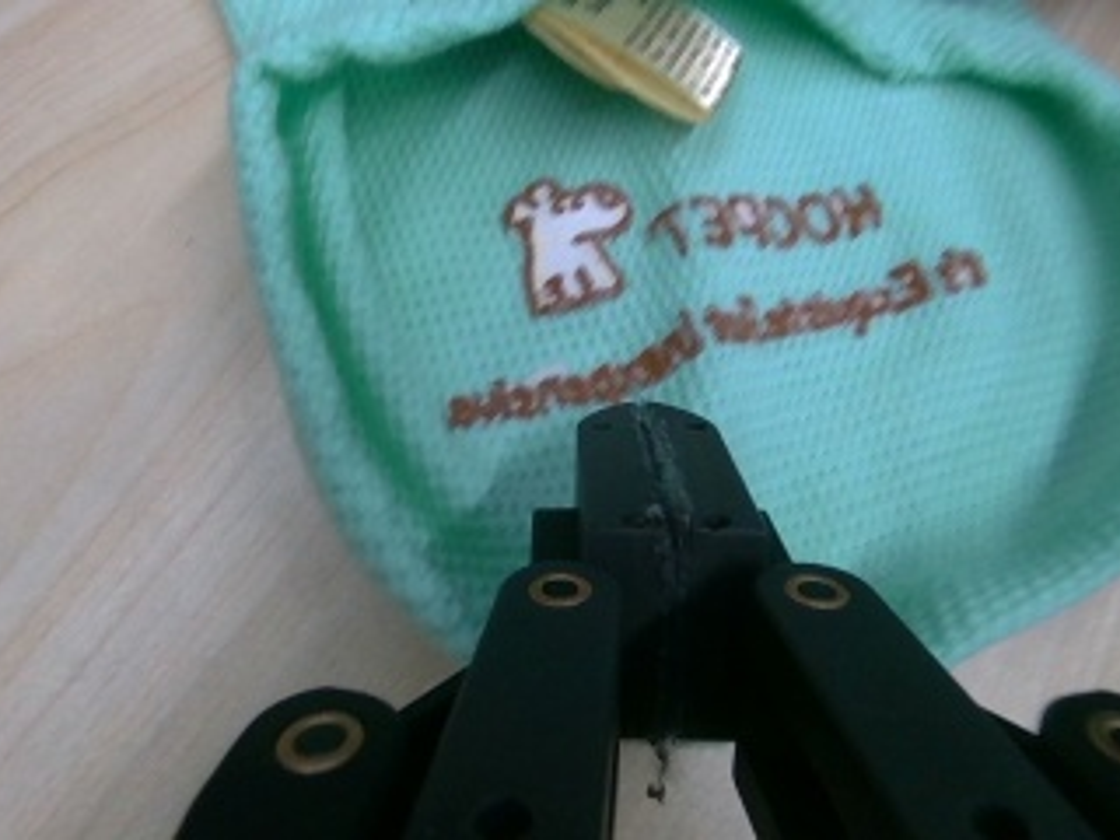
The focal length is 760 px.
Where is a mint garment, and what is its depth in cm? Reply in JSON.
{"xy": [887, 271], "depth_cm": 13.2}
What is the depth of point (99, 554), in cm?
10.6
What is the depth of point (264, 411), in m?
0.114
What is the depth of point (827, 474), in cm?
12.0
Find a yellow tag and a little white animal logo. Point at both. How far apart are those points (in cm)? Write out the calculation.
Yellow tag: pixel (642, 43), depth ≈ 12.1 cm
Little white animal logo: pixel (565, 222), depth ≈ 12.8 cm
Gap in the image plane ≈ 2.9 cm
Depth gap = 12.8 − 12.1 = 0.7 cm
Straight-line distance = √(gap in the image plane² + depth gap²) = √(2.9² + 0.7²) = 3.0 cm
